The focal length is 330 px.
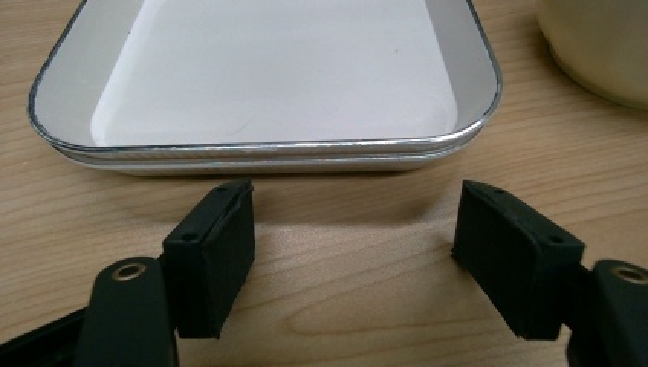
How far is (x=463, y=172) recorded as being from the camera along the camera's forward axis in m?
0.120

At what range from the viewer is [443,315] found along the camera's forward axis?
9.5cm

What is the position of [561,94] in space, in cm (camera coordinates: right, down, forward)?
(10.1, -3.8, 14.0)

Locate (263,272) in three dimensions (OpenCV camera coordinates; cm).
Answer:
(-1.9, 2.7, 10.2)

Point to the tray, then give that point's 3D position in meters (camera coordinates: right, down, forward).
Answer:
(268, 150), at (-0.015, -0.009, 0.091)

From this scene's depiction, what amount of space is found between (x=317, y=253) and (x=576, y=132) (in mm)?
113

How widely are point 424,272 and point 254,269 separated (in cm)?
5.2

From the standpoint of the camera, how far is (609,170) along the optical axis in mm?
121

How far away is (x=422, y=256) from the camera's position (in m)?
0.104

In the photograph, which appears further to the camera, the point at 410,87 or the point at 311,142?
the point at 410,87

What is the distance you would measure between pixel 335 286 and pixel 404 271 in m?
0.022

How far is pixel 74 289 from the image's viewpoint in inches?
3.88

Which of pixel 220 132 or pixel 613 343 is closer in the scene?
pixel 613 343

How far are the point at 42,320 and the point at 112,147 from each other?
0.176 ft

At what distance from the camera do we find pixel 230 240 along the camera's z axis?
0.243 ft

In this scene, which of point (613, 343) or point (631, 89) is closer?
point (613, 343)

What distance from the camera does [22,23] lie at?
0.163 meters

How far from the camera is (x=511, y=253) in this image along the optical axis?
0.069 metres
